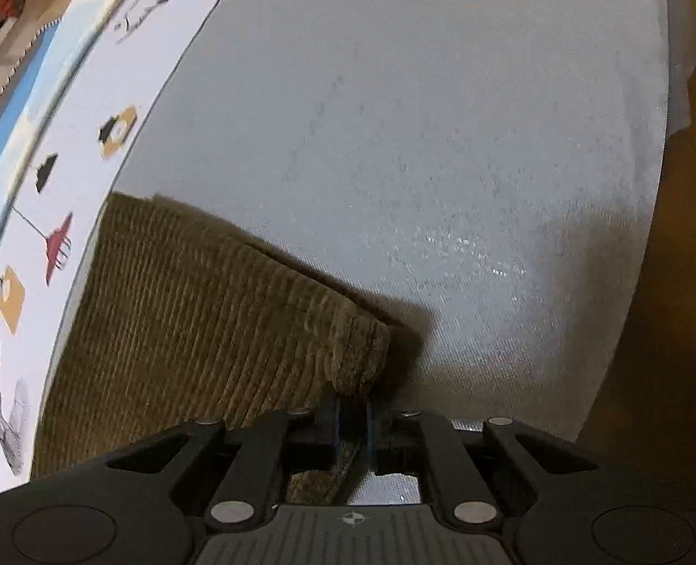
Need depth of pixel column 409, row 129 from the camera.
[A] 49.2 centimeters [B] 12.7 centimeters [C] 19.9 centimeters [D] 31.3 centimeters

C

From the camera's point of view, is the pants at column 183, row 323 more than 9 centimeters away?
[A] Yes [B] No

A

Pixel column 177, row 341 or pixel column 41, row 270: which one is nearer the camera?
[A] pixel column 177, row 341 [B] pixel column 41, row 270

A

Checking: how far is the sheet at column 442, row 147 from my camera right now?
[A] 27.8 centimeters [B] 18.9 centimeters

B

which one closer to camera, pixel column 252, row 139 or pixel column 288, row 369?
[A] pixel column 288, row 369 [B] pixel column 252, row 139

A

